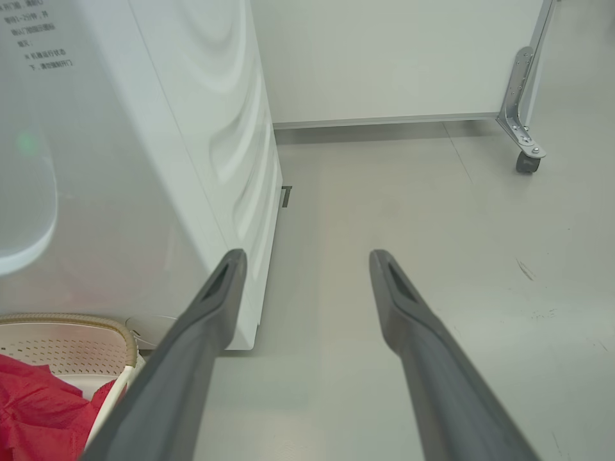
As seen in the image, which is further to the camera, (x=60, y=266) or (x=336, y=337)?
(x=336, y=337)

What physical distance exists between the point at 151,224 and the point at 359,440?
0.373 meters

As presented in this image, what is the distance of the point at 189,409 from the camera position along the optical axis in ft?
0.201

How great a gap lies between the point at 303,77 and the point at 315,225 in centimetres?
37.6

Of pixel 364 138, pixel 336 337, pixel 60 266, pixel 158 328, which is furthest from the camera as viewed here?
pixel 364 138

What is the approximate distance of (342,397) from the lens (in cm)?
43.9

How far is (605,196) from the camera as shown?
0.693m

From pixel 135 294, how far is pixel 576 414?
0.591 m

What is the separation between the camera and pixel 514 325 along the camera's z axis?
50.0cm

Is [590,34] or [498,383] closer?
[498,383]

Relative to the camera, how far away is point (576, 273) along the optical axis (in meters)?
0.559

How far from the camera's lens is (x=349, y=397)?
439mm

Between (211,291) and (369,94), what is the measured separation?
0.838 m

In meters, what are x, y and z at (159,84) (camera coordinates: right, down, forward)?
(-0.119, -0.118, 0.253)

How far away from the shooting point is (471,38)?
2.418ft

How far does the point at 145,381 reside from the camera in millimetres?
62

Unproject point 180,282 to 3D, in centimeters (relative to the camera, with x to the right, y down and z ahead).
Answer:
(-14.4, 5.7, 34.5)

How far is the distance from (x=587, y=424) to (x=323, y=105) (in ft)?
2.652

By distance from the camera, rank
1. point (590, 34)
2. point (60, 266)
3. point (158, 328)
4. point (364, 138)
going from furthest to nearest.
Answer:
point (590, 34)
point (364, 138)
point (158, 328)
point (60, 266)

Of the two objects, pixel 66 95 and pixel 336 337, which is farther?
pixel 336 337

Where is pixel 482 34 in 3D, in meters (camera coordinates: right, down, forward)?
(0.387, -0.437, 0.730)

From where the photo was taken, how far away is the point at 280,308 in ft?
1.835

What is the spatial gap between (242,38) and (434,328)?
22.59 inches
